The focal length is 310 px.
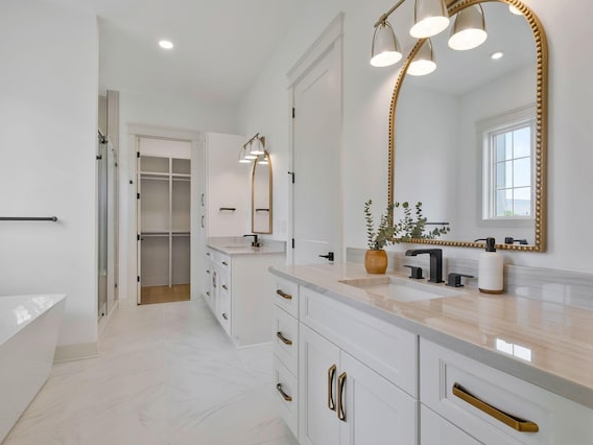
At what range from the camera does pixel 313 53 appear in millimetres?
2440

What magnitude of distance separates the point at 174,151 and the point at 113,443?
4.17m

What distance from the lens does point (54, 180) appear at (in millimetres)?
2513

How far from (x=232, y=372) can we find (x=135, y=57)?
3.30 m

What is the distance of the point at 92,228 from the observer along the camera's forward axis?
2.62 meters

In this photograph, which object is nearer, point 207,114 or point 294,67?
point 294,67

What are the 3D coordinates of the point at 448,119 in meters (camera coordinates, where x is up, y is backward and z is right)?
(0.45, -1.35, 0.66)

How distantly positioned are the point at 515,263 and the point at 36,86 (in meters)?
3.36

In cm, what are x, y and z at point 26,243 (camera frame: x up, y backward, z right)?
(-17, -246, -213)

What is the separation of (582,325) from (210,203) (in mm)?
3669

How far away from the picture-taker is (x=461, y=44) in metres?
1.24

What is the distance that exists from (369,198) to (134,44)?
291cm

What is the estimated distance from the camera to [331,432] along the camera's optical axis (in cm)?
115

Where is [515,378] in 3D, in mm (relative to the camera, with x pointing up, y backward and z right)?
(-273, -544, 382)

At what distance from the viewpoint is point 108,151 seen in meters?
3.52

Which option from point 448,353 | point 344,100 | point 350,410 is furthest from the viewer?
point 344,100

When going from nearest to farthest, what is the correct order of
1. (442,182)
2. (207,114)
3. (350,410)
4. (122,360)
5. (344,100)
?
(350,410), (442,182), (344,100), (122,360), (207,114)

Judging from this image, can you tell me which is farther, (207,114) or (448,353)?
(207,114)

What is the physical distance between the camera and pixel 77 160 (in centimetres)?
257

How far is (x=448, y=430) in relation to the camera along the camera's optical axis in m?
0.68

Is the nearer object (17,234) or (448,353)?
(448,353)

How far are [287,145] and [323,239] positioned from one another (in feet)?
3.60

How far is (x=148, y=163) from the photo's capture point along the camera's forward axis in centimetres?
506
